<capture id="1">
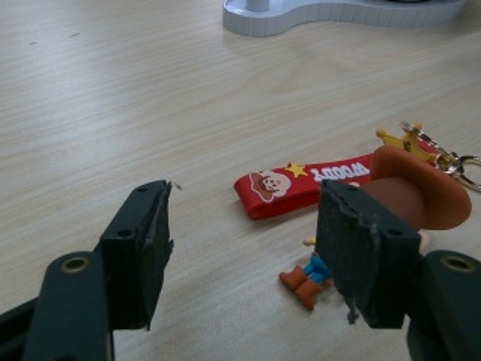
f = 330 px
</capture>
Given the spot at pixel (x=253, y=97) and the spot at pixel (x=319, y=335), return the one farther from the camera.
the spot at pixel (x=253, y=97)
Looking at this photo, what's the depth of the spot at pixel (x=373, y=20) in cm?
28.3 cm
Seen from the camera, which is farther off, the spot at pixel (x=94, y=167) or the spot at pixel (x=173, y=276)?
the spot at pixel (x=94, y=167)
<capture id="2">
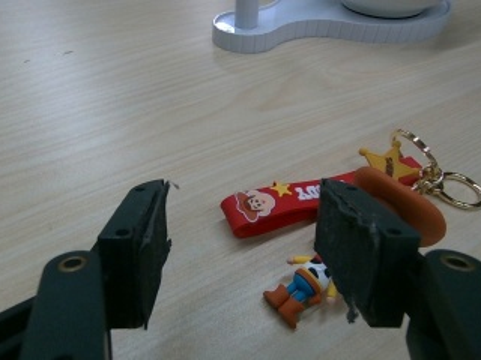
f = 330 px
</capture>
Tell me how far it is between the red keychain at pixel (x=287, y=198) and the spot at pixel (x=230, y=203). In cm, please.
2.6 cm
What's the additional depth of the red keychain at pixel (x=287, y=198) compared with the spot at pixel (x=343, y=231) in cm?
6.3 cm
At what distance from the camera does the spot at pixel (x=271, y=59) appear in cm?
26.7 cm
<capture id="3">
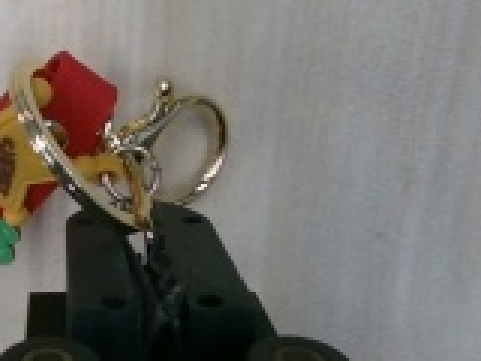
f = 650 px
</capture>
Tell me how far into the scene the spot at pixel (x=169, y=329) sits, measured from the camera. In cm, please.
8.3 cm
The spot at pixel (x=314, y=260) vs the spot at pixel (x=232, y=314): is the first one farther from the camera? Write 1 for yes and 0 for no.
1
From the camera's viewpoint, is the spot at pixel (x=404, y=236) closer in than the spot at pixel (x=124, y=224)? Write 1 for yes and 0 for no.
0
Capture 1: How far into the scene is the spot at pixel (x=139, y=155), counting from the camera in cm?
16.5 cm
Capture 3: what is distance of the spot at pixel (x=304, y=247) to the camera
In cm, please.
14.3 cm
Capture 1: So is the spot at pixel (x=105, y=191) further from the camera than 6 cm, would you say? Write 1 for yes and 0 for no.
1
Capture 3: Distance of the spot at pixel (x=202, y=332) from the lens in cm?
7.9 cm
